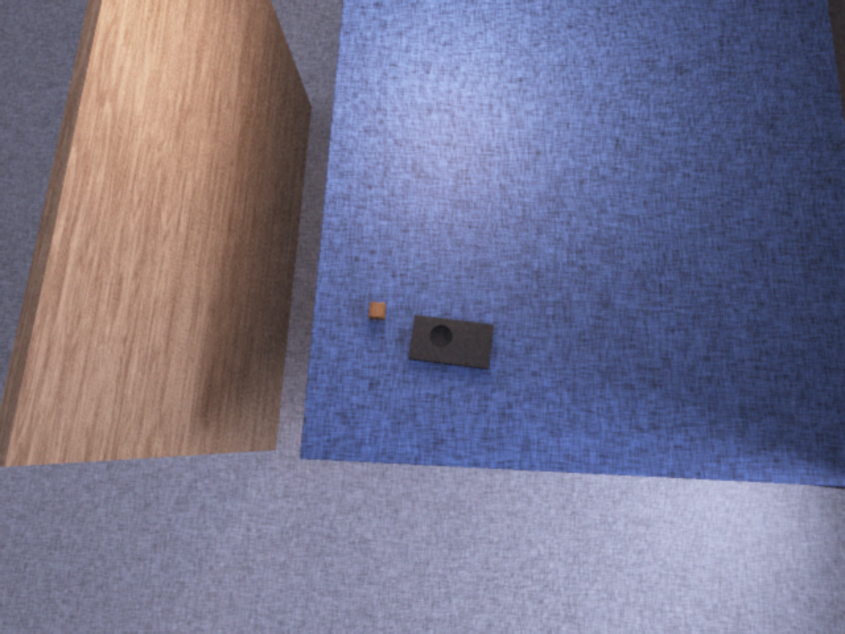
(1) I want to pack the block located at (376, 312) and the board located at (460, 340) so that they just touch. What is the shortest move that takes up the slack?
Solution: 5.3 cm
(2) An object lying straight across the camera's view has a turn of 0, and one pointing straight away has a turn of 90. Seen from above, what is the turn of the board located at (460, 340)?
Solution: 8°
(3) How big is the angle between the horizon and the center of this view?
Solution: 77°
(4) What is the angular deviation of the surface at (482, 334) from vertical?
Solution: 90°
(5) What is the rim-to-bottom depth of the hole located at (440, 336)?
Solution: 1.5 cm
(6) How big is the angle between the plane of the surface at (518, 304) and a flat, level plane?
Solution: 0°
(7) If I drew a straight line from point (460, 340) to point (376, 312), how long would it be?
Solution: 15.7 cm
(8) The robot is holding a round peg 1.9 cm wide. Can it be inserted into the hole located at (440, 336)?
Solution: yes
